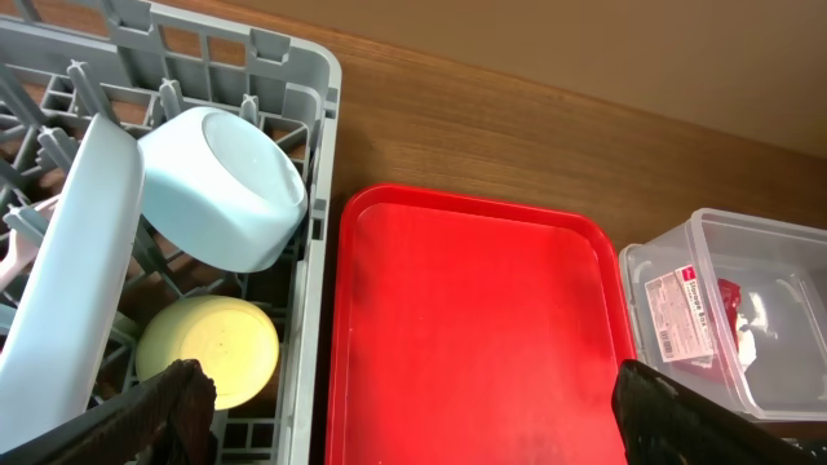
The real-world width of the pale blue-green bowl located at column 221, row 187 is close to 11cm.
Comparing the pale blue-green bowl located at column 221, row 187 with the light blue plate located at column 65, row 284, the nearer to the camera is the light blue plate.
